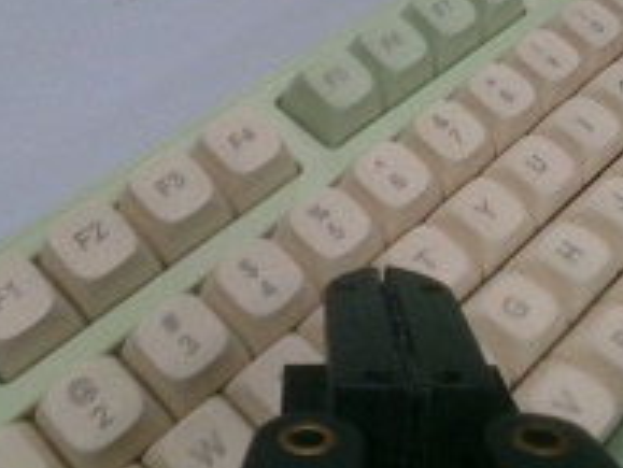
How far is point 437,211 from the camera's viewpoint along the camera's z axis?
152 mm

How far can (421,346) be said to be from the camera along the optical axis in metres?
0.082

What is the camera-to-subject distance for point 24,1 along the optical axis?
9.55 inches

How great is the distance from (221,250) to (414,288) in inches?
2.33

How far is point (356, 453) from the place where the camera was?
68 millimetres

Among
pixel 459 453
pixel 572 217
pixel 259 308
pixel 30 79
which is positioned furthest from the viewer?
pixel 30 79

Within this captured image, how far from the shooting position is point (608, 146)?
164mm

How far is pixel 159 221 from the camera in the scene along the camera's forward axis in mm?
139

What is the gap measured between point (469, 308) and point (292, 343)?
0.118 feet

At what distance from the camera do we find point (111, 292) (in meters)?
0.134

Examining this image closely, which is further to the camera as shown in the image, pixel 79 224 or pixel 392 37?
pixel 392 37

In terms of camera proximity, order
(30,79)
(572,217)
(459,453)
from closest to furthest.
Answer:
(459,453)
(572,217)
(30,79)

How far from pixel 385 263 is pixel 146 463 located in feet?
0.197

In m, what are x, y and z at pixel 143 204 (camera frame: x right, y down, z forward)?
(-0.033, -0.006, 0.139)

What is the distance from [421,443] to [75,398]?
0.067 metres

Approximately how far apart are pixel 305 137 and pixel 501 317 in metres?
0.062

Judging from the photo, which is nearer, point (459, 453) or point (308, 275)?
point (459, 453)

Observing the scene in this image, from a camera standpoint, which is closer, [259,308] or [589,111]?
[259,308]

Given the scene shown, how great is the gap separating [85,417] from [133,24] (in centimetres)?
15.7

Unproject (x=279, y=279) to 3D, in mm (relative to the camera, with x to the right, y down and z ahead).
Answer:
(-6, 9, 135)

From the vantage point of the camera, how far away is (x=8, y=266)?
0.422 feet

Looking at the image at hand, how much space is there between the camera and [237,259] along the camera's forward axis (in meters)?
0.136

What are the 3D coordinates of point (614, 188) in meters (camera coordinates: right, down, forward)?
(0.067, -0.010, 0.156)
